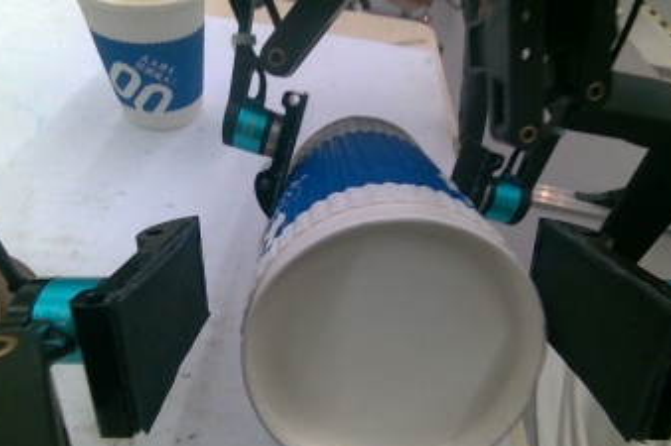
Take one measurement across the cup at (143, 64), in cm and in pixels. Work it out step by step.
True span ≈ 6.2 cm
Opposite edges: (104, 64), (203, 64)
Span in the image = 203 - 104 = 99 px
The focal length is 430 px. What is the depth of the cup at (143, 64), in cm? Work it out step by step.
Depth = focal length · true span / span in the image = 430 · 6.2 / 99 = 26.9 cm
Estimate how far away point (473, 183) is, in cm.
14.3
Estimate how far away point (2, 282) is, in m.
0.205
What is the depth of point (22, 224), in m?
0.244
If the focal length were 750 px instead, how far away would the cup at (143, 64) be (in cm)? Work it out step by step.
Depth = focal length · true span / span in the image = 750 · 6.2 / 99 = 47.0 cm
